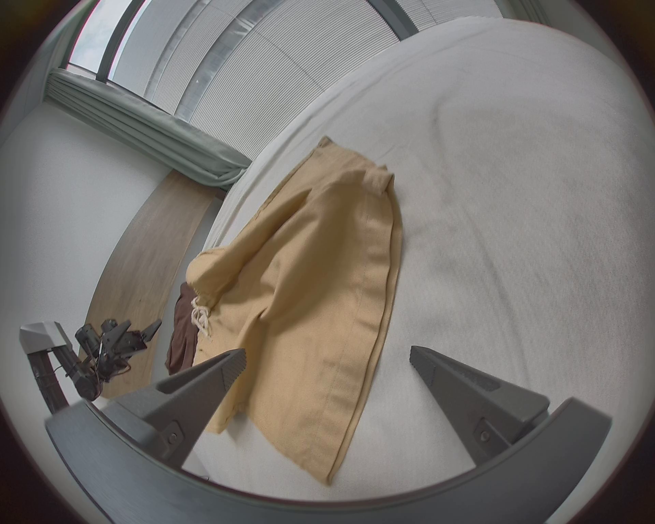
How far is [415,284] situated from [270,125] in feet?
4.310

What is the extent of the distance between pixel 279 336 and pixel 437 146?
0.750 ft

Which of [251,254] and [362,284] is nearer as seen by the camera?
[362,284]

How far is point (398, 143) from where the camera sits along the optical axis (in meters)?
0.155

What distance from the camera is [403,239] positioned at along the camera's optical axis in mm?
118

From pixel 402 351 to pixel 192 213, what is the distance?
134.0 cm

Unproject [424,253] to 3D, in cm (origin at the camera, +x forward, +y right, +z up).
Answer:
(10.5, 6.2, 0.6)

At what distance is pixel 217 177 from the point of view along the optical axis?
3.431 ft

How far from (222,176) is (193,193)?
239 mm

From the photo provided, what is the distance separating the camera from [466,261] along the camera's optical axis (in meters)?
0.084

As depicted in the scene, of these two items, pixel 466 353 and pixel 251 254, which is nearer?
pixel 466 353

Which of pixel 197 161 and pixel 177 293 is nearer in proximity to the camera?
pixel 177 293

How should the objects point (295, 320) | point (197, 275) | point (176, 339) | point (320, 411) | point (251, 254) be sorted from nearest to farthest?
point (320, 411) < point (295, 320) < point (251, 254) < point (197, 275) < point (176, 339)

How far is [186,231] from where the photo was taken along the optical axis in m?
0.910

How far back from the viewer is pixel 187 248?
88.5 centimetres

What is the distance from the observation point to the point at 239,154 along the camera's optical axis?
41.52 inches

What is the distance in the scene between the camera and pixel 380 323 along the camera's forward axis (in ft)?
0.360

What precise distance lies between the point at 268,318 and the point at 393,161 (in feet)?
0.641

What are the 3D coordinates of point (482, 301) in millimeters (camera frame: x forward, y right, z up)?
(72, 80, -20)

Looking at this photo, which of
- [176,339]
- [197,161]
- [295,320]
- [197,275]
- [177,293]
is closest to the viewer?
[295,320]

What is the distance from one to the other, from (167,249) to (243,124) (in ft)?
2.991

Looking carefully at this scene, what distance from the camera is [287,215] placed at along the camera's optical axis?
0.170 meters

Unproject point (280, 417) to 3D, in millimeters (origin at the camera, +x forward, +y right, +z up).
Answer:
(124, -42, -139)
